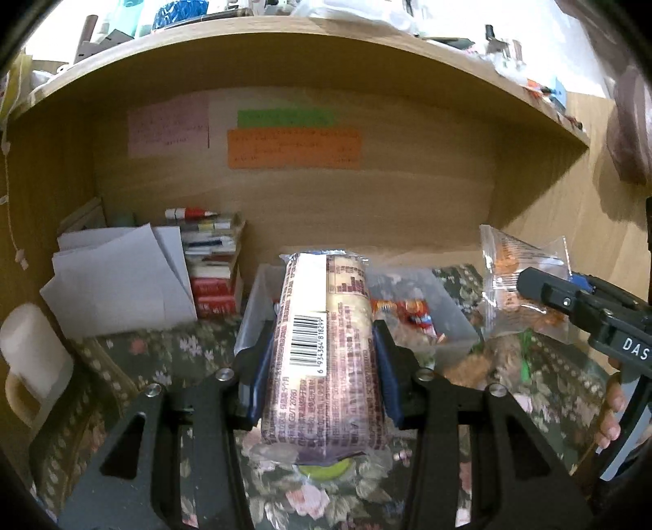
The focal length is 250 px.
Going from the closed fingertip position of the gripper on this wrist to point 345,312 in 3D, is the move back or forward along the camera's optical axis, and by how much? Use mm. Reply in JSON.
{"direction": "back", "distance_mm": 18}

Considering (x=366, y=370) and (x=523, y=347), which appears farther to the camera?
(x=523, y=347)

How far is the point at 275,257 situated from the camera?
430 mm

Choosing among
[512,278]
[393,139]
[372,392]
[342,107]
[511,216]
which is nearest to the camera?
[372,392]

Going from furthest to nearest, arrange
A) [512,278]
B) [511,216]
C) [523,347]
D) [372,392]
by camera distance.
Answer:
[511,216]
[523,347]
[512,278]
[372,392]

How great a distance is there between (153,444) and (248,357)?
0.052m

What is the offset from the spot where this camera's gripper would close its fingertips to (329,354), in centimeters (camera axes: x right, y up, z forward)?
(0.2, 0.0, -3.7)

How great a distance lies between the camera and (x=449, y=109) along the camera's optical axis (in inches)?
13.31

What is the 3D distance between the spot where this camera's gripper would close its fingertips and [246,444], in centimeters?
16.7

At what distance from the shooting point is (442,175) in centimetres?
40.8

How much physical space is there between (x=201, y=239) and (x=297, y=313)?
0.238 metres

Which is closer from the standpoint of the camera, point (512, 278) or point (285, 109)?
point (512, 278)

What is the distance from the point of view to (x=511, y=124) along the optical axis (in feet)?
1.034

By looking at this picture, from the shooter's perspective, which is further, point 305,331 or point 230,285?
point 230,285

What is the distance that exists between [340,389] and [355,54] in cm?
22.6

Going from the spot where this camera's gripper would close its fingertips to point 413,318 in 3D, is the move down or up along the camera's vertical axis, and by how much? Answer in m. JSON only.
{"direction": "down", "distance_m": 0.038}

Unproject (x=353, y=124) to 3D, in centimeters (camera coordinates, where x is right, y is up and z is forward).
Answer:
(4.4, 21.5, 34.1)

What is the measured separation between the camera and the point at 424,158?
38.7 cm

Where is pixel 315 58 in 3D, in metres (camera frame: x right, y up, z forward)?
(-0.009, 0.183, 0.166)

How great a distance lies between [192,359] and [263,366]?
230mm

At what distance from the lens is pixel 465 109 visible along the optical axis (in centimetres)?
30.1

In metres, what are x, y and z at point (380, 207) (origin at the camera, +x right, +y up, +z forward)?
(0.096, 0.099, 0.422)

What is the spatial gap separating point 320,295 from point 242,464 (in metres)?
0.188

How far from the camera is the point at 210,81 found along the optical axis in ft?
0.738

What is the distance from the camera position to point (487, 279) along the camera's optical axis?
14.1 centimetres

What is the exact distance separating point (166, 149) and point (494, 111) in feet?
1.628

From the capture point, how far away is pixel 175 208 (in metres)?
0.348
